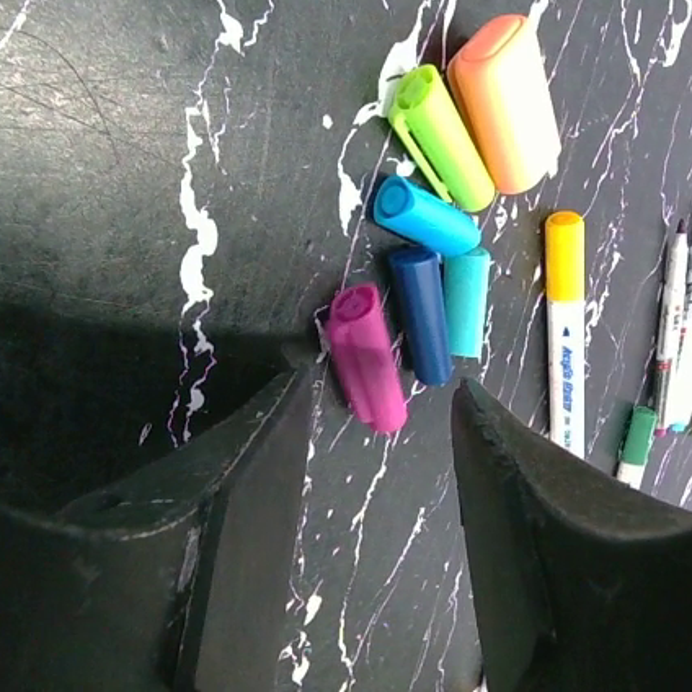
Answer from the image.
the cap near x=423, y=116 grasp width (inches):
0.5
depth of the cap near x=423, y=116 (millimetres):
143
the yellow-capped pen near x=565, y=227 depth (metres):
0.209
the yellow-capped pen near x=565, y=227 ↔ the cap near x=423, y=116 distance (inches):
3.3
